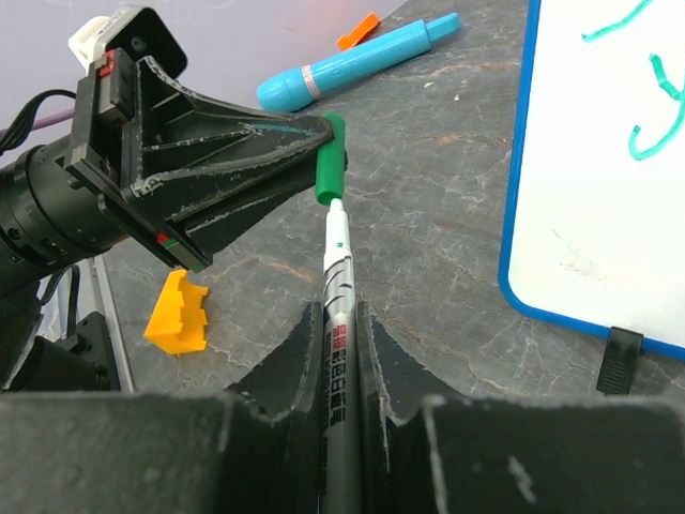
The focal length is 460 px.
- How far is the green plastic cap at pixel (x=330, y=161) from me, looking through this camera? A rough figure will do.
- 0.19 m
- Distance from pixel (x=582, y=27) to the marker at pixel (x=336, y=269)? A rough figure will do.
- 0.16 m
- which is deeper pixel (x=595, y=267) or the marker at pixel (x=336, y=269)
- pixel (x=595, y=267)
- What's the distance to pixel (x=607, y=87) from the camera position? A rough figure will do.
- 0.20 m
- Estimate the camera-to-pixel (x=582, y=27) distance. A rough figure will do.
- 0.20 m
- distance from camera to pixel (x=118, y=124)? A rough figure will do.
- 0.21 m
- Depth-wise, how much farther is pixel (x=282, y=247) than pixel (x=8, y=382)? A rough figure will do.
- 0.10 m
